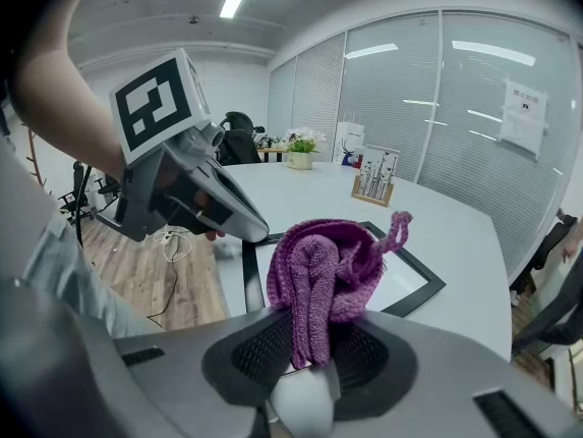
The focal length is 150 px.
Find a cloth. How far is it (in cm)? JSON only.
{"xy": [319, 269], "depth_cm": 8.9}
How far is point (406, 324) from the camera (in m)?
0.06
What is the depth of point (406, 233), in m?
0.08
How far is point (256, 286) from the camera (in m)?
0.13
